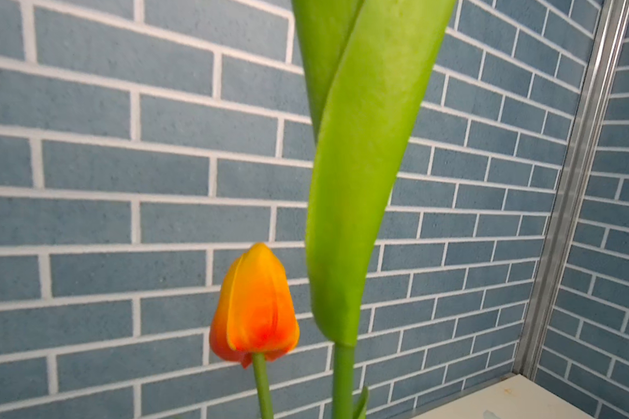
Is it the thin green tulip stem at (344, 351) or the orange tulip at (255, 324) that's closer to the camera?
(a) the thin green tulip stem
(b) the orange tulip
a

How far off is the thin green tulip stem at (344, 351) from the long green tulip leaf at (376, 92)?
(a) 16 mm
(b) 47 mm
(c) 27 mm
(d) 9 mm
b

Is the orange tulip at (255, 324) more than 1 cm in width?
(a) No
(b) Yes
b

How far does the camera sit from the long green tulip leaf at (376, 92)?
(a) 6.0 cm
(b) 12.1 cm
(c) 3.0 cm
a

